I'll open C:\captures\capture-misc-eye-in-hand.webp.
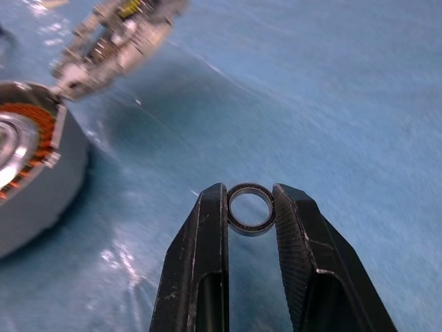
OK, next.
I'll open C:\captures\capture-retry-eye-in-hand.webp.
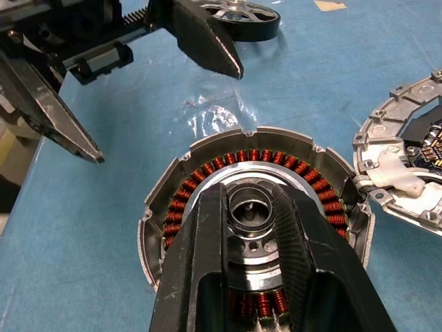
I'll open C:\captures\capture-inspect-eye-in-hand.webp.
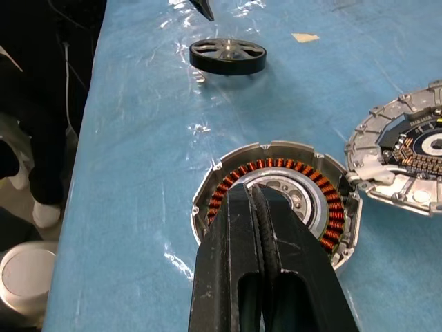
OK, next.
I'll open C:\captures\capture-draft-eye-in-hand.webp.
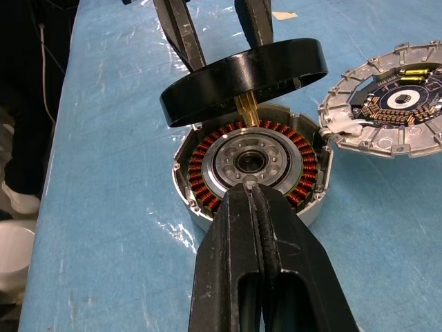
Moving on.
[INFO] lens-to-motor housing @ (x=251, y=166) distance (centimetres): 16
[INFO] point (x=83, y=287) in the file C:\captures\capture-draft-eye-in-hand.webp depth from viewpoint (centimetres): 16
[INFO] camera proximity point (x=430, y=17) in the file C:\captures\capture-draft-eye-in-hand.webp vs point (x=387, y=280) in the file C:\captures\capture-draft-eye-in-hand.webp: point (x=387, y=280) in the file C:\captures\capture-draft-eye-in-hand.webp
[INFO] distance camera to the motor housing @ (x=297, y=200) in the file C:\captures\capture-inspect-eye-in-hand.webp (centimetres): 15
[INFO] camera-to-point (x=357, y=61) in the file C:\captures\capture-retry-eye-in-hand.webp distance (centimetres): 20
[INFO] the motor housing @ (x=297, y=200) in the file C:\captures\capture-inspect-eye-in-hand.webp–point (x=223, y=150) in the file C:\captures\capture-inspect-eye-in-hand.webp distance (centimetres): 9
